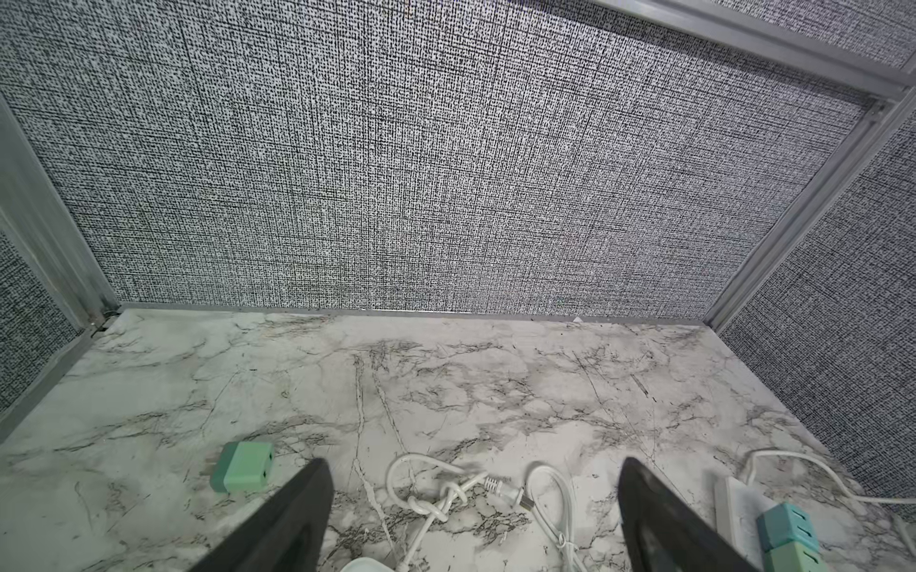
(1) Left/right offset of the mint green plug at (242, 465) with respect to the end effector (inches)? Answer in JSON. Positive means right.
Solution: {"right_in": -9.0}
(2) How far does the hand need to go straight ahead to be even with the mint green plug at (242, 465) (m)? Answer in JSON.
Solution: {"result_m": 0.150}
